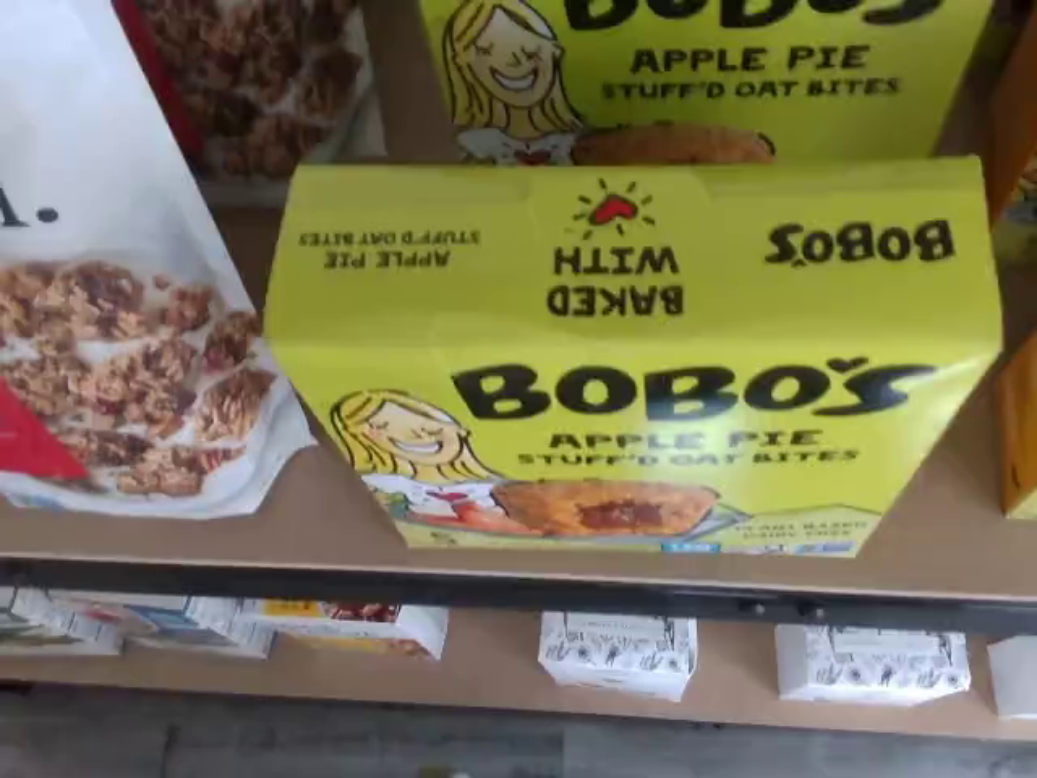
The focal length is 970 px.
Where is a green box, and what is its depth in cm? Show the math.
Location: (632, 357)
Opposite edges: (283, 366), (997, 356)
Span in the image = √((997 − 283)² + (366 − 356)²) = 714 px
True span ≈ 15.3 cm
Depth = focal length × true span ÷ span in the image = 970 × 15.3 ÷ 714 = 20.8 cm
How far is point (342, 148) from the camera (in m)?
0.395
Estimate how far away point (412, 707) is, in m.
1.041
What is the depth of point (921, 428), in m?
0.234
